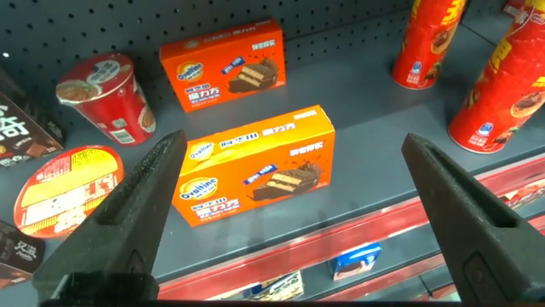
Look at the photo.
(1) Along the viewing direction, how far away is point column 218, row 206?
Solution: 30.8 cm
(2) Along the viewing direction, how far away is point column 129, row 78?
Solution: 35.1 cm
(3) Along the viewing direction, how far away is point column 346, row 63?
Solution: 49.5 cm
